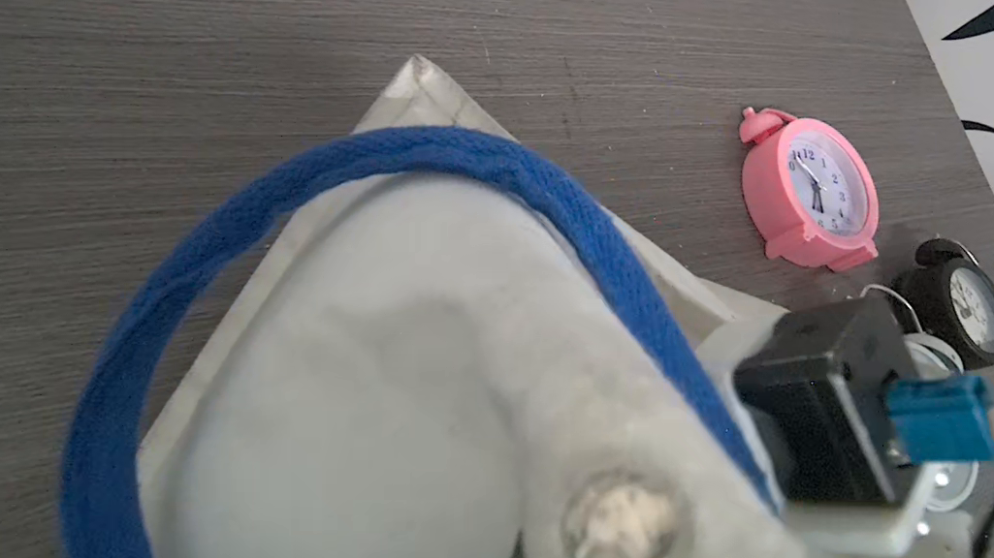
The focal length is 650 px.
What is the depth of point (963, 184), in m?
0.683
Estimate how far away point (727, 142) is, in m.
0.537
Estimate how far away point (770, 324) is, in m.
0.150
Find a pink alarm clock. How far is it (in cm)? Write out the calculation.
Location: (807, 182)
Endpoints: (805, 118), (814, 266)
Apparent span = sqrt((814 - 805)**2 + (266 - 118)**2) = 148 px
Actual span ~ 11.0 cm
Distance from the camera = focal length * actual span / apparent span = 650 * 11.0 / 148 = 48.3 cm
